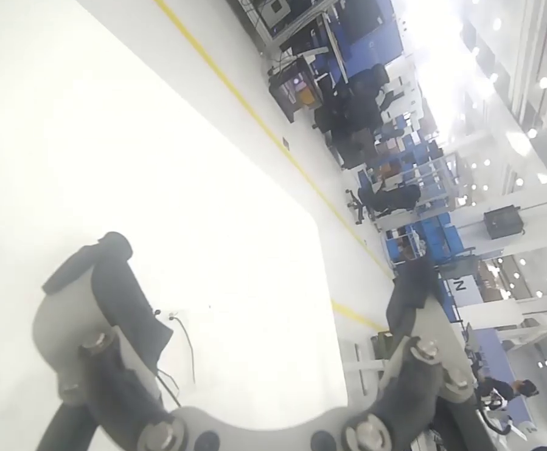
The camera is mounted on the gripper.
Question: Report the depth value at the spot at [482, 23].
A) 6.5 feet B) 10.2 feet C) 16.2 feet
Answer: C

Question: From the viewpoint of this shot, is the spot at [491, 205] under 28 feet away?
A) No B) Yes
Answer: B

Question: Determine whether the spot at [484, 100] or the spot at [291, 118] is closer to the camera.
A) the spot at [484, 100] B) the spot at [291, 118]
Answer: B

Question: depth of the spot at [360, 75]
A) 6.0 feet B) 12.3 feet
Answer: B

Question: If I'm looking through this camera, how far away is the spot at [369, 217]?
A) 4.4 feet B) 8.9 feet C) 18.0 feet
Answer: C

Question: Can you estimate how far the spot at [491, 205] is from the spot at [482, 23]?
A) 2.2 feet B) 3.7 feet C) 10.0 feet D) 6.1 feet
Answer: C

